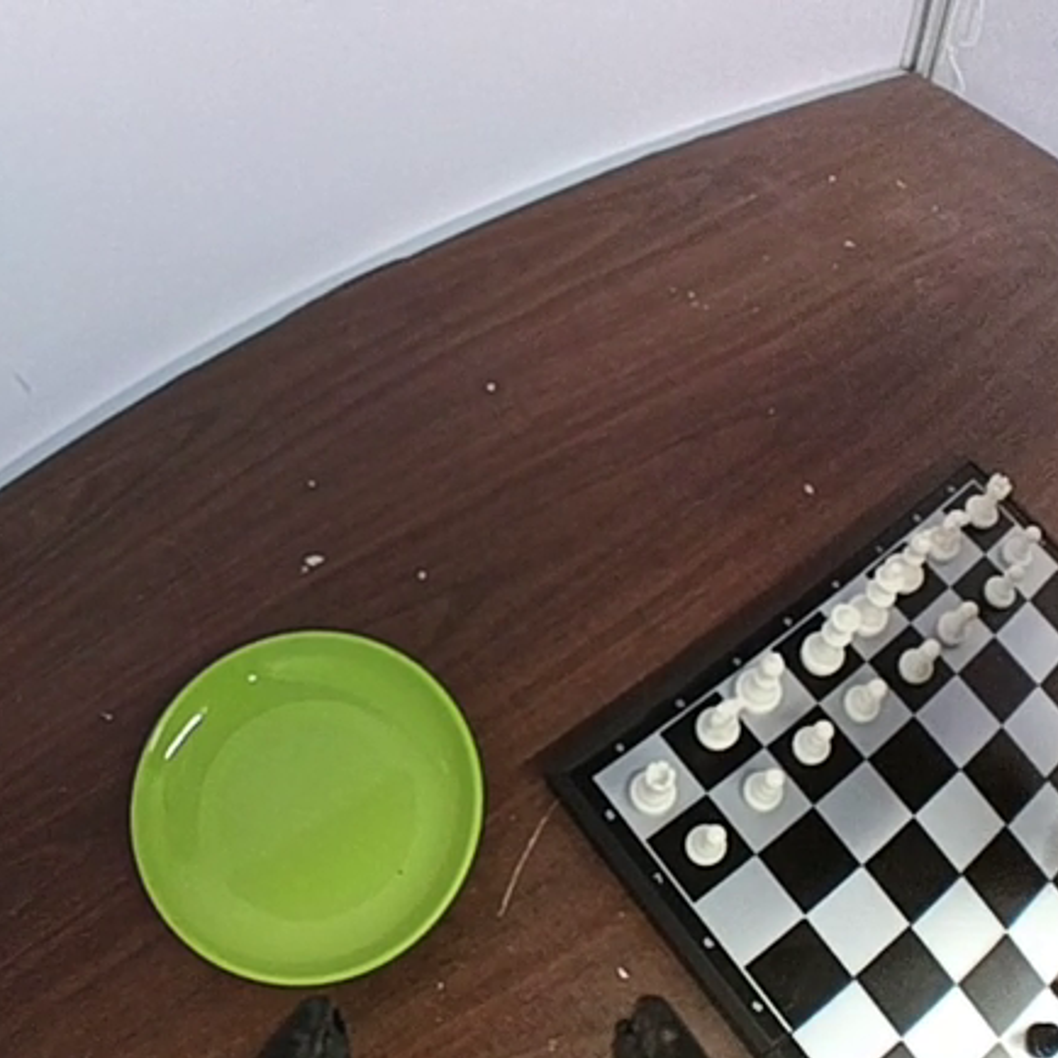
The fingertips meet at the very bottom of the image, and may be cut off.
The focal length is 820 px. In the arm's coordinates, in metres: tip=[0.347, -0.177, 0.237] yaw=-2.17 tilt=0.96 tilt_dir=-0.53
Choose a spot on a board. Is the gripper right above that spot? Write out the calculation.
Board: pixel (881, 932)
Spot straight below the gripper: (533, 1041)
Error right in the image ≈ 0.138 m
Error up in the image ≈ 0.031 m
Image right, in the arm's axes = (cos(yaw), sin(yaw)) = (cos(-2.17), sin(-2.17)) = (-0.564, -0.826)
Image up, in the arm's axes = (-sin(yaw), cos(yaw)) = (0.826, -0.564)
Move = error right × image right + error up × image up = 0.138 × (-0.564, -0.826) + 0.031 × (0.826, -0.564) = (-0.052, -0.131) m
New position = tip + move = (0.347, -0.177) + (-0.052, -0.131) = (0.295, -0.308) m
Distance to move = √((-0.052)² + (-0.131)²) = 0.141 m
Lined up (within 0.02 m)? 0.141 ≥ 0.02, so no
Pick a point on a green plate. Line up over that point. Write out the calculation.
Green plate: pixel (308, 798)
Spot straight below the gripper: (533, 1041)
Error right in the image ≈ -0.093 m
Error up in the image ≈ 0.099 m
Image right, in the arm's axes = (cos(yaw), sin(yaw)) = (cos(-2.17), sin(-2.17)) = (-0.564, -0.826)
Image up, in the arm's axes = (-sin(yaw), cos(yaw)) = (0.826, -0.564)
Move = error right × image right + error up × image up = -0.093 × (-0.564, -0.826) + 0.099 × (0.826, -0.564) = (0.134, 0.021) m
New position = tip + move = (0.347, -0.177) + (0.134, 0.021) = (0.481, -0.156) m
Distance to move = √(0.134² + 0.021²) = 0.136 m
Lined up before moving (within 0.02 m)? 0.136 ≥ 0.02, so no
